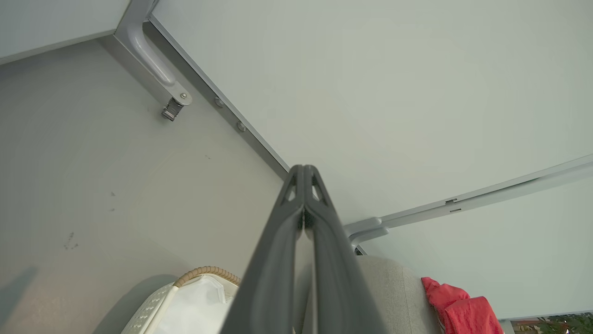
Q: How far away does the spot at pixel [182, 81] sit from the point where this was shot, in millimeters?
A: Roughly 624mm from the viewpoint.
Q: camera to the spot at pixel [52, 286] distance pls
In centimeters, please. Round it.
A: It's 30cm away.
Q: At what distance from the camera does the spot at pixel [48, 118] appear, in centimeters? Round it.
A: About 37cm.
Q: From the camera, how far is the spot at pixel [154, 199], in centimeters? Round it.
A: It's roughly 46cm from the lens.
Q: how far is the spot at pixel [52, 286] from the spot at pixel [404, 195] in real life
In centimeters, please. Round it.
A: Close to 83cm.
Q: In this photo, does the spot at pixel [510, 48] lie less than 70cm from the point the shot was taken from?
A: Yes
